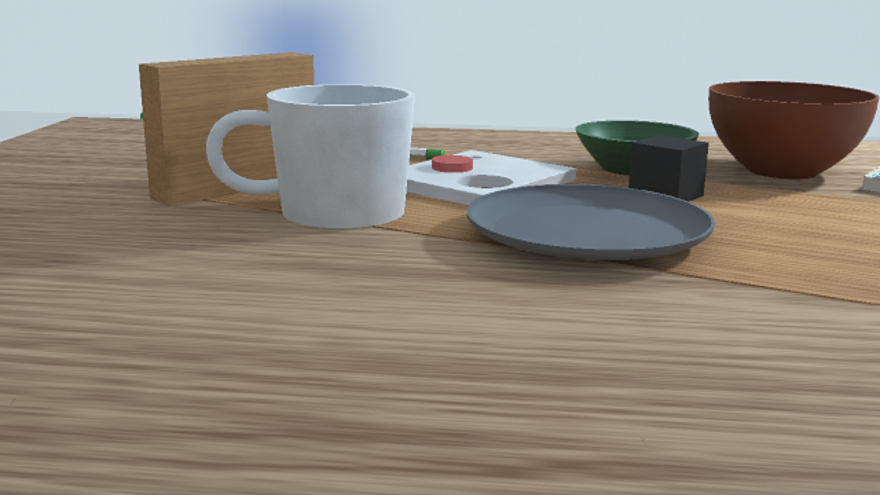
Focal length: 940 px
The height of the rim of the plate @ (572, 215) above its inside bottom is 1.1 centimetres.
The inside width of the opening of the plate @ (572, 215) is 15.2 centimetres.
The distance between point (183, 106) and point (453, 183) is 20.0 centimetres.
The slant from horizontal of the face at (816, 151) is 57 degrees.
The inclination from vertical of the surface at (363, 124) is 5 degrees.
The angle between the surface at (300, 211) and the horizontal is 84 degrees.
